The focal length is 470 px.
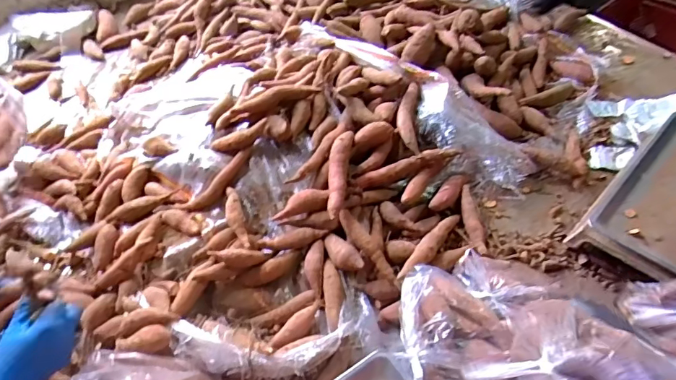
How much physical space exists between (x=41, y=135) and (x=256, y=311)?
699 millimetres

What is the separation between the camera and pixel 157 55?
4.000 feet

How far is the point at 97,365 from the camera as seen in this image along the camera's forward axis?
2.061 ft

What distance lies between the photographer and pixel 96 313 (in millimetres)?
734

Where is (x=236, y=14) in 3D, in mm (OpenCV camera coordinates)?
(-270, -466, 1238)

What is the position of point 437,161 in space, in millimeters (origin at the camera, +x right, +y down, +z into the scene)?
(181, -52, 849)

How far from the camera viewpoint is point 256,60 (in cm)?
109.6

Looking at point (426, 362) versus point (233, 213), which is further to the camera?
point (233, 213)

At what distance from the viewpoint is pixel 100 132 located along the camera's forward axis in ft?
3.324

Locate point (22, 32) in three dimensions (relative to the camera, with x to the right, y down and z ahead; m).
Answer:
(-0.847, -0.422, 1.250)

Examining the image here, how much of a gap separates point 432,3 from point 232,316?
2.757 feet

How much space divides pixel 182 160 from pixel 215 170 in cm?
7.6

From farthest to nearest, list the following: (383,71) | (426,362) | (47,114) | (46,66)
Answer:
(46,66) → (47,114) → (383,71) → (426,362)

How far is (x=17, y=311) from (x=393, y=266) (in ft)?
1.759

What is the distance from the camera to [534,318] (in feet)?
1.772

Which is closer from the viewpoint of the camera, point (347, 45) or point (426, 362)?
point (426, 362)

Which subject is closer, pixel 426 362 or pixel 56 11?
pixel 426 362

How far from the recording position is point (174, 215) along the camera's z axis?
0.822m

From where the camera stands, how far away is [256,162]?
846 millimetres

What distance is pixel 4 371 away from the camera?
562 millimetres

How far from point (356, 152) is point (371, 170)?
0.042 metres

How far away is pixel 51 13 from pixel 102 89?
326 millimetres

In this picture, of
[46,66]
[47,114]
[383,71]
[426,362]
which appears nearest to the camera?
[426,362]
